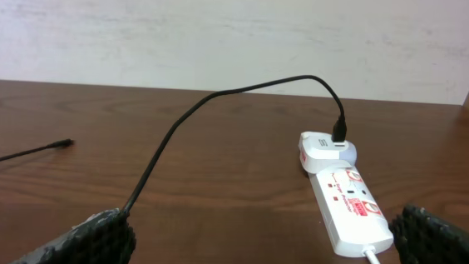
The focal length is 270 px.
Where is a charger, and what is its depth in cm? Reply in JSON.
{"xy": [361, 236], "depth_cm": 25.5}
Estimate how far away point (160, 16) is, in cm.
51.8
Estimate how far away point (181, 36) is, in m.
0.539
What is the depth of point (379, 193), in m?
0.345
